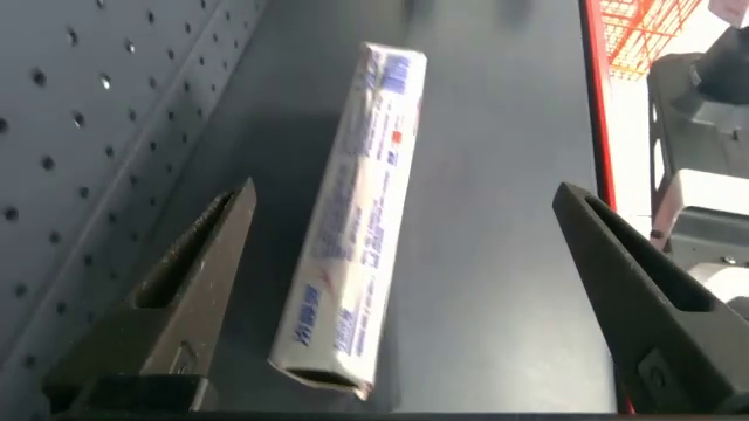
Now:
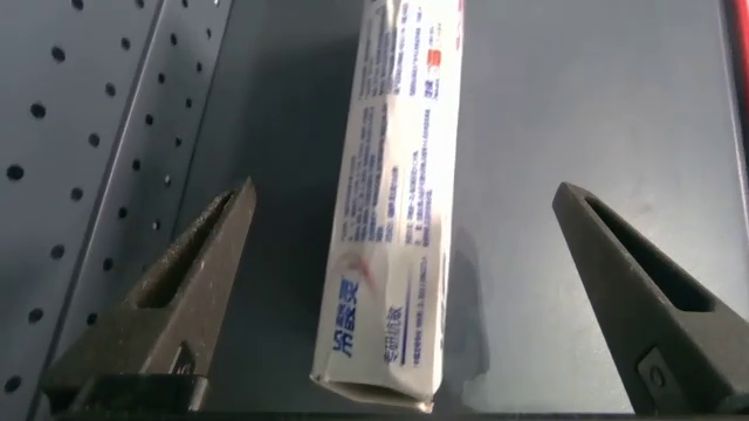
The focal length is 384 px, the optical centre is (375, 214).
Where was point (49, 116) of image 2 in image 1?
[84, 125]
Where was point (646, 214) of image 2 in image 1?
[539, 276]
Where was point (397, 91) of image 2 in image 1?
[367, 155]
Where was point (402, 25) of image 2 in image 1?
[376, 110]
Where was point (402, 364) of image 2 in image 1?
[348, 355]
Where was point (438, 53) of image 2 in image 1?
[400, 134]
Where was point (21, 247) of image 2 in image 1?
[30, 226]
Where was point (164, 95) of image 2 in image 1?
[169, 129]
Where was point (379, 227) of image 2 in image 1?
[343, 249]
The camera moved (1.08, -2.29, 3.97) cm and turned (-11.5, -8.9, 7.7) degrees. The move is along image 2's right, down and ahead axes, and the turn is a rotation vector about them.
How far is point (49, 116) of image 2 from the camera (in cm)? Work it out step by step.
Match in image 1: (84, 125)
Lens distortion: small
Corrected for the turn = (84, 125) rotated by (11.5, 8.9, -7.7) degrees = (142, 88)
Disparity in x = 142 − 49 = 93 px
Pixels from centre = 142 − 375 = -233 px
Depth = (focal length × move right − pixels from centre × move ahead) ÷ disparity = (384 × 1.08 − (-233) × 3.97) ÷ 93 = (414.72 − (-925.01)) ÷ 93 = 1339.73 ÷ 93 = 14.4 cm
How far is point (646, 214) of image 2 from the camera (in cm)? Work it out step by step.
Match in image 1: (539, 276)
Lens distortion: small
Corrected for the turn = (539, 276) rotated by (11.5, 8.9, -7.7) degrees = (616, 172)
Disparity in y = 172 − 214 = -42 px
Pixels from centre = 172 − 214 = -42 px
Depth = (focal length × move down − pixels from centre × move ahead) ÷ disparity = (384 × (-2.29) − (-42) × 3.97) ÷ (-42) = (-879.36 − (-166.74)) ÷ (-42) = -712.62 ÷ (-42) = 17.0 cm
